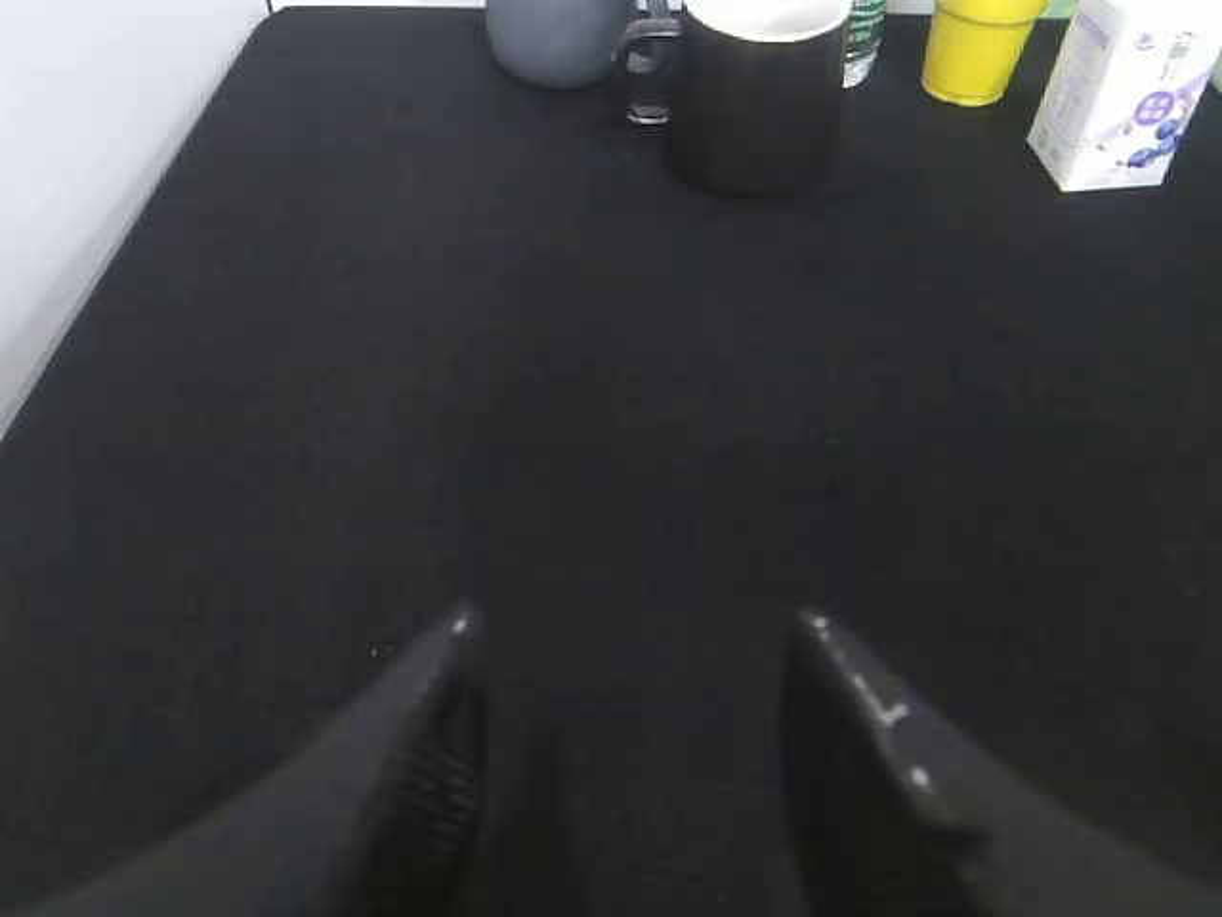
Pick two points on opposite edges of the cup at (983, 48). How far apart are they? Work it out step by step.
True size: about 5.0 cm
Opposite edges: (931, 38), (1021, 56)
Apparent size = sqrt((1021 - 931)^2 + (56 - 38)^2) = 92 px
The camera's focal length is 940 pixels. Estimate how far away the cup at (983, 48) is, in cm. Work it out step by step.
Distance = focal length * true size / apparent size = 940 * 5.0 / 92 = 51.1 cm
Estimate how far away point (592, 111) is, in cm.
53.7
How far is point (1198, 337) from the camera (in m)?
0.411
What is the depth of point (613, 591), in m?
0.325
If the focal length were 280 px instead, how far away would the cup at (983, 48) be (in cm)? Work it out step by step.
Distance = focal length * true size / apparent size = 280 * 5.0 / 92 = 15.2 cm
